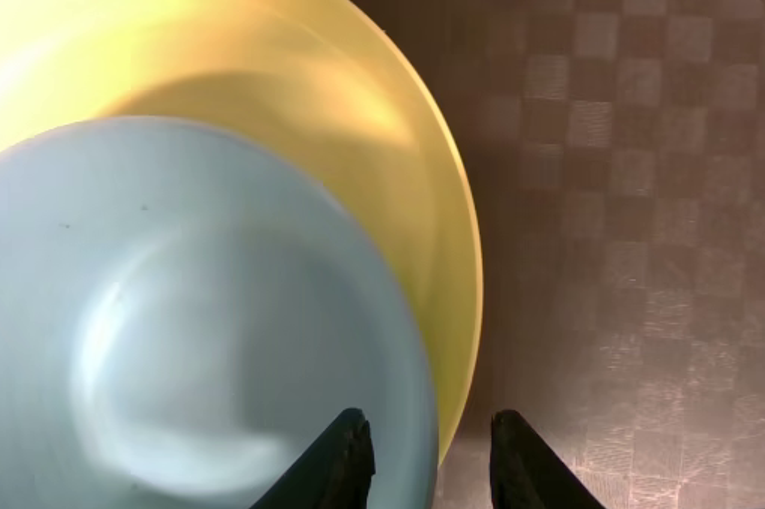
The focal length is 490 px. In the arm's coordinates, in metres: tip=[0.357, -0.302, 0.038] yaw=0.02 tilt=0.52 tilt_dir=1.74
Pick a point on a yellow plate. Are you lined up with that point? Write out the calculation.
Yellow plate: pixel (274, 66)
Spot straight below the gripper: (422, 424)
Error right in the image ≈ -0.040 m
Error up in the image ≈ 0.087 m
Image right, in the arm's axes = (cos(yaw), sin(yaw)) = (cos(0.02), sin(0.02)) = (1.000, 0.020)
Image up, in the arm's axes = (-sin(yaw), cos(yaw)) = (-0.020, 1.000)
Move = error right × image right + error up × image up = -0.040 × (1.000, 0.020) + 0.087 × (-0.020, 1.000) = (-0.042, 0.086) m
Goal = tip + move = (0.357, -0.302) + (-0.042, 0.086) = (0.315, -0.216) m
Length of the move = √((-0.042)² + 0.086²) = 0.096 m
Lined up (within 0.02 m)? 0.096 ≥ 0.02, so no
